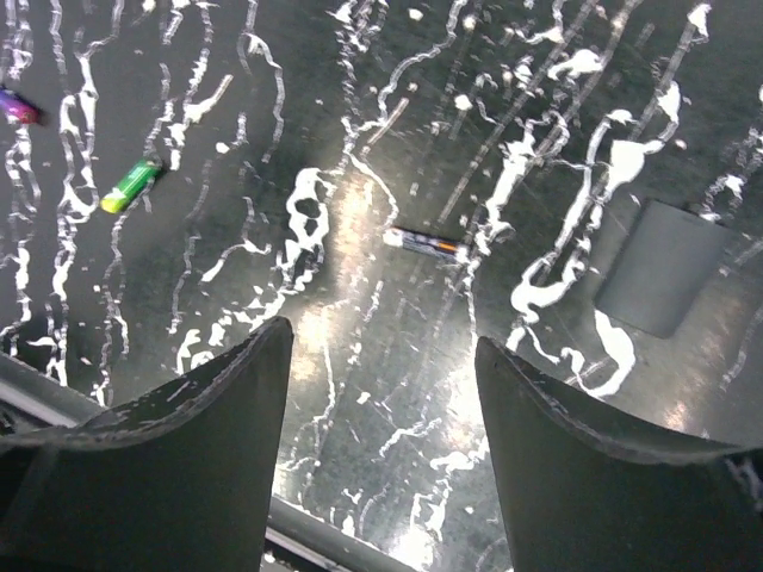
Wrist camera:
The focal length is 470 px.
Question: 0.3 m forward along the gripper axis — would that still leave it short of the battery at (144,172)?
Answer: nope

Question: What's the sideways correction so the jaws line up with the battery at (144,172)? Use a full sentence.
Answer: The lateral shift required before the jaws line up with the battery at (144,172) is 0.140 m left.

